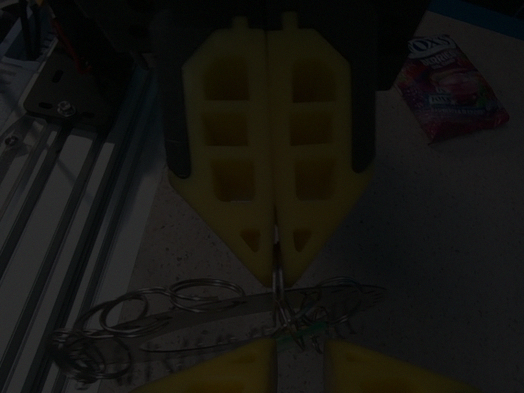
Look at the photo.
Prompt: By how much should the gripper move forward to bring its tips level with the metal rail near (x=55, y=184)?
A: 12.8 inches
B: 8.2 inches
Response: B: 8.2 inches

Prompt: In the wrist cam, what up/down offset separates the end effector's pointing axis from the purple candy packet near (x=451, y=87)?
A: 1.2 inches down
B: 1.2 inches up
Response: B: 1.2 inches up

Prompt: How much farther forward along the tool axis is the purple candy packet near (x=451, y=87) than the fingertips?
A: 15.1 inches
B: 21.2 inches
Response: A: 15.1 inches

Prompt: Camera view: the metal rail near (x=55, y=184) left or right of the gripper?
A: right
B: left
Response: B: left

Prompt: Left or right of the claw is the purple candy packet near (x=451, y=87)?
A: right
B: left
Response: A: right

